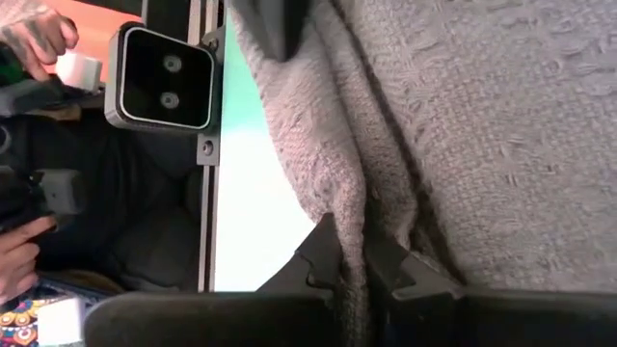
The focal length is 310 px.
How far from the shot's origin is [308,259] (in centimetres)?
7.2

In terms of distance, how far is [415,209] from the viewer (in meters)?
0.101

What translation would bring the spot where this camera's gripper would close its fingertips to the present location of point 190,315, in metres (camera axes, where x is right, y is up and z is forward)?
(-0.024, 0.003, -0.074)

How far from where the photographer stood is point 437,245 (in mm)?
99

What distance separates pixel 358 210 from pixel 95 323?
66 millimetres

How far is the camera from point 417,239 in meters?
0.101

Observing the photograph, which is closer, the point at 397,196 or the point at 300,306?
the point at 300,306

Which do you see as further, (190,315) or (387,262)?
(387,262)

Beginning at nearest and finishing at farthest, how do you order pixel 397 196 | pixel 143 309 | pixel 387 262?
pixel 143 309
pixel 387 262
pixel 397 196

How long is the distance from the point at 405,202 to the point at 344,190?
0.023 metres

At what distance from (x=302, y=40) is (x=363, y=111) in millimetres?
37

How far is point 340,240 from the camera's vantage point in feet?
0.277

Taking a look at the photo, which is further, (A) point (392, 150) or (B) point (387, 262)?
(A) point (392, 150)

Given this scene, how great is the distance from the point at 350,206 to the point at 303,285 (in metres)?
0.034

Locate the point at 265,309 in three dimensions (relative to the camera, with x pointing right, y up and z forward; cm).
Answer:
(-0.5, -1.5, 3.5)

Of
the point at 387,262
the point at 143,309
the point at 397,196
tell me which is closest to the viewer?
the point at 143,309

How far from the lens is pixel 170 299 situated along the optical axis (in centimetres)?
3.5

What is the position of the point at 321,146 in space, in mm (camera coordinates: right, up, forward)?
(3, 9, 100)

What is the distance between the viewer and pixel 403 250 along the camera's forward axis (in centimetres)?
7.7

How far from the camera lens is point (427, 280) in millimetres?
63

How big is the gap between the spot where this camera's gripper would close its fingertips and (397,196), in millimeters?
22

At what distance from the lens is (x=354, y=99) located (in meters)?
0.111

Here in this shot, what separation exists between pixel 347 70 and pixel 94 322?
0.336 ft

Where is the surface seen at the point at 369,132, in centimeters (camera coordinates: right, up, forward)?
(2.0, 1.4, 10.7)
